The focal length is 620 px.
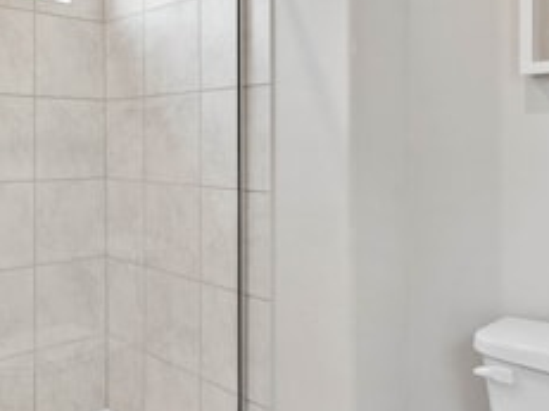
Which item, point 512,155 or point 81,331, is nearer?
point 512,155

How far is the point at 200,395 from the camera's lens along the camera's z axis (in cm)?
188

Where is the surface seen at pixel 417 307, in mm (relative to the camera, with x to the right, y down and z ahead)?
(345, 244, 1670)

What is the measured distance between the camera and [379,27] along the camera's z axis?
4.98 ft

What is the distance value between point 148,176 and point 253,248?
15.9 inches

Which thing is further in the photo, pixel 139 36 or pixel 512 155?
pixel 139 36

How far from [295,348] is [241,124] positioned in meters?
0.60

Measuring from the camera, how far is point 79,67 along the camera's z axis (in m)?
1.75

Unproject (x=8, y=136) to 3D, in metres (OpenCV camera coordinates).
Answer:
(-0.70, -0.18, 1.54)

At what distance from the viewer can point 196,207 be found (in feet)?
5.98

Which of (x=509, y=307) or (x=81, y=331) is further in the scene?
(x=81, y=331)

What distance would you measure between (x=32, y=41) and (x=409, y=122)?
102 cm

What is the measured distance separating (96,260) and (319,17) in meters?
1.00

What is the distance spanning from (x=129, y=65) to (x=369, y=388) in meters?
1.09

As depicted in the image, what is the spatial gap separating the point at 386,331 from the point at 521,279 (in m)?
0.34

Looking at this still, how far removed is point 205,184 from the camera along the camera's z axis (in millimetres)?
1792

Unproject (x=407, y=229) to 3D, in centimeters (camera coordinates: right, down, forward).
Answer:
(33, 5, 165)

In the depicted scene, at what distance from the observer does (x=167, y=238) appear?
188 centimetres

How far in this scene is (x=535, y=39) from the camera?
1.39m

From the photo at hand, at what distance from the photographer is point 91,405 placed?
1.96 m

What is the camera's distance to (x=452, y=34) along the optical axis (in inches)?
60.4
